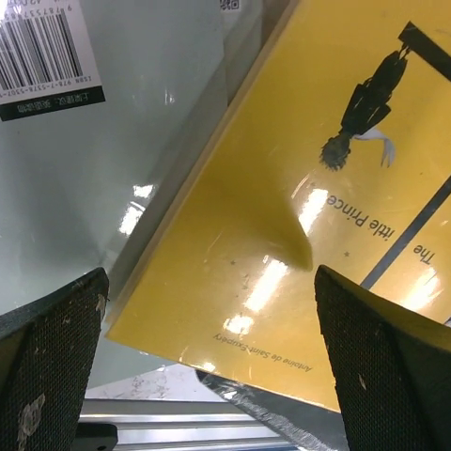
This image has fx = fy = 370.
Right or left? Which way must the yellow book be moved for it to appear horizontally centred in the photo?

Left.

To place the barcode sticker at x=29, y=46 at the yellow book, which direction across the image would it travel, left or right?

Right.

To reach the yellow book in this image, which way should the barcode sticker go vertically?

Down.

